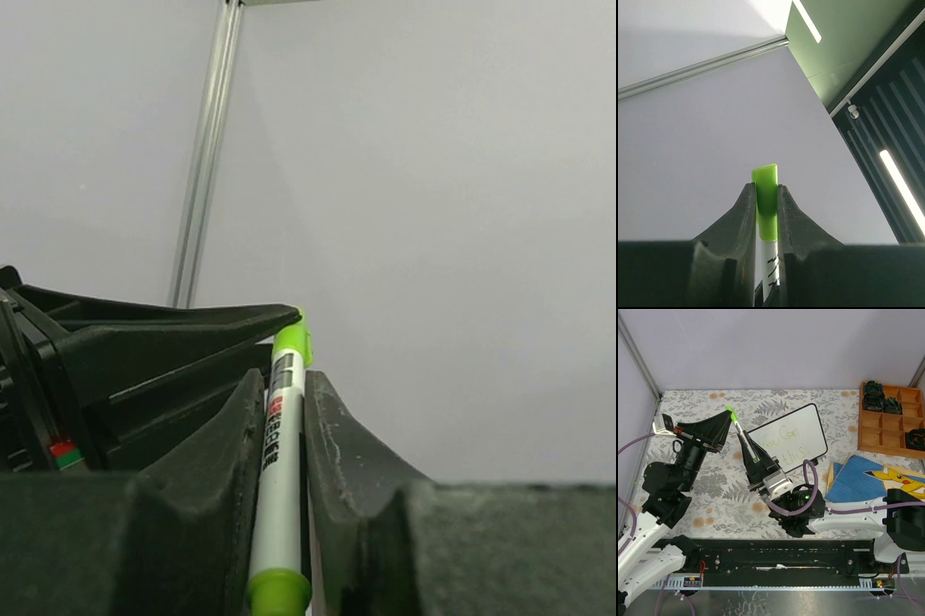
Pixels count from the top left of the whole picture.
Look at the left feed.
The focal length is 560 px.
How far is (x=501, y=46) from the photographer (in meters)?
0.71

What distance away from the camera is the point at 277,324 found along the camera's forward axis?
19.1 cm

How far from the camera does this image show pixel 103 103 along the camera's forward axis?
71.5 centimetres

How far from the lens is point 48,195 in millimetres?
659

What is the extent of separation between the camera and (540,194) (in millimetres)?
680

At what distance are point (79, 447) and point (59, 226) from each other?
596mm

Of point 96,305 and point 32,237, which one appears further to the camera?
point 32,237

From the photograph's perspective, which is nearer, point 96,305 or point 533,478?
point 96,305

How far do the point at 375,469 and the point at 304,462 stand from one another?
0.04 m

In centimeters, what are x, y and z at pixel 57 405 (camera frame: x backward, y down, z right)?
(-14.9, 2.7, -6.9)

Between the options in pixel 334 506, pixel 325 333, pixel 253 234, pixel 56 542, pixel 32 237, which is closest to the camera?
pixel 56 542

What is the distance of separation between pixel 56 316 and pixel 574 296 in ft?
2.00

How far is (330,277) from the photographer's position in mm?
790

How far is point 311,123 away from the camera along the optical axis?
2.683 feet

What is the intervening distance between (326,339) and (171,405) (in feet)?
2.03

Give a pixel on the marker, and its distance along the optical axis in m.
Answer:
[284, 462], 0.110 m

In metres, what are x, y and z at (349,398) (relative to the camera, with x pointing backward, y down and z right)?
(-0.767, 0.125, 0.057)

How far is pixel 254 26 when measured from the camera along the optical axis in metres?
0.87
